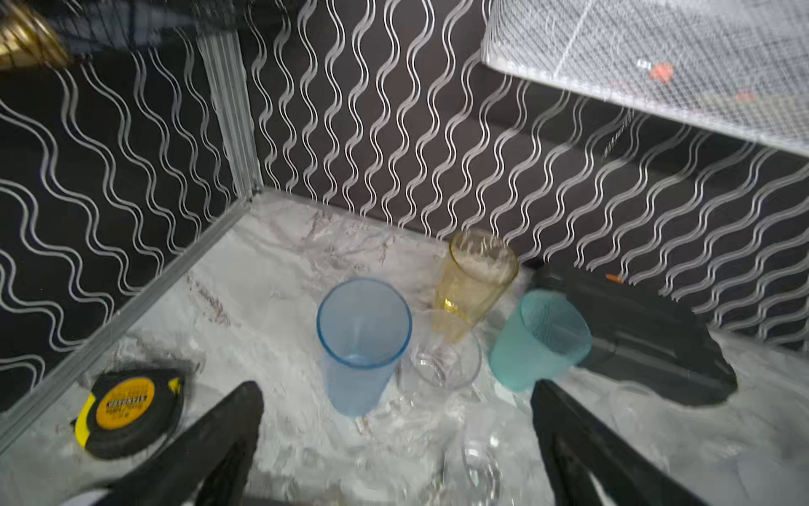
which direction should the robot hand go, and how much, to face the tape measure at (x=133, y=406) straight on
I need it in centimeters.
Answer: Left by 24.1 centimeters, down by 15.6 centimeters.
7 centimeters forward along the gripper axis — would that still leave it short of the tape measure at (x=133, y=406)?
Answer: Yes.
